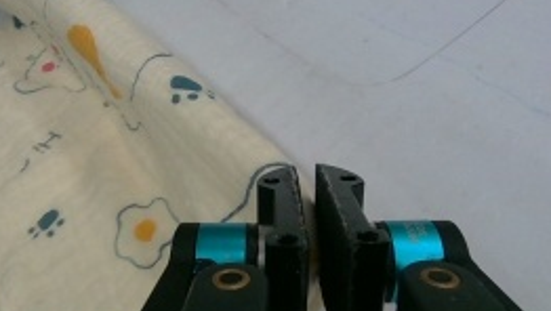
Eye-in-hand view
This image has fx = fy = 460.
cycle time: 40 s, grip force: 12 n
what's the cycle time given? the cycle time is 40 s.
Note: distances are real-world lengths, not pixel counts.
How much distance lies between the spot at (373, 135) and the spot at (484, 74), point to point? ~4.9 cm.
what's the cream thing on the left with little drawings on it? a piece of printed fabric
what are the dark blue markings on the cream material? there are dark blue paw prints on it, along with some thin blue lines.
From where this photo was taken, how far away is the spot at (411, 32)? ~20.0 cm.
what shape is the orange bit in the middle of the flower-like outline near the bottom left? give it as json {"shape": "round"}
